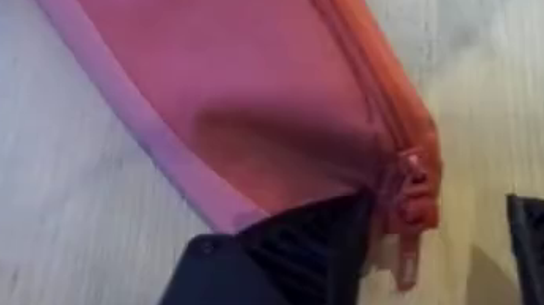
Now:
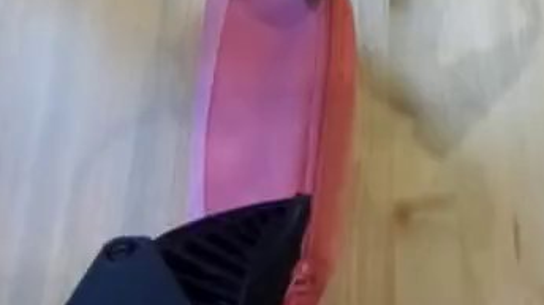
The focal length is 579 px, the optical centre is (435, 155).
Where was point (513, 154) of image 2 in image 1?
[534, 109]
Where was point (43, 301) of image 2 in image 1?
out of view
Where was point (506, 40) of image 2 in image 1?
out of view
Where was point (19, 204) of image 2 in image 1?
out of view
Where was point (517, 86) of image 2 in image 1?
out of view
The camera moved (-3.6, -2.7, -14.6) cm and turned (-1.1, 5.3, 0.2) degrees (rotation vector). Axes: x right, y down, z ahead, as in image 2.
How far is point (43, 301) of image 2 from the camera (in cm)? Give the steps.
In image 1: out of view, so can't triangulate
Estimated depth ≈ 30.2 cm
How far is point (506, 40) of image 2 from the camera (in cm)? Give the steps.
In image 1: out of view, so can't triangulate
Estimated depth ≈ 47.6 cm
